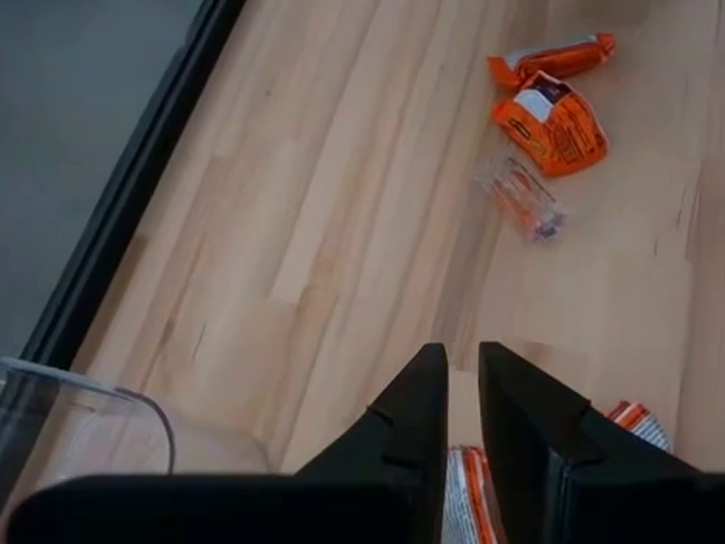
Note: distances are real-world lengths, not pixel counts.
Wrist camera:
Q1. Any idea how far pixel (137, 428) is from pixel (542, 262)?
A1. 282 millimeters.

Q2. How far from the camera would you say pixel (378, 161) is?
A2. 361 millimeters.

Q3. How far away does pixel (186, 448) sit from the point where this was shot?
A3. 324 millimeters.

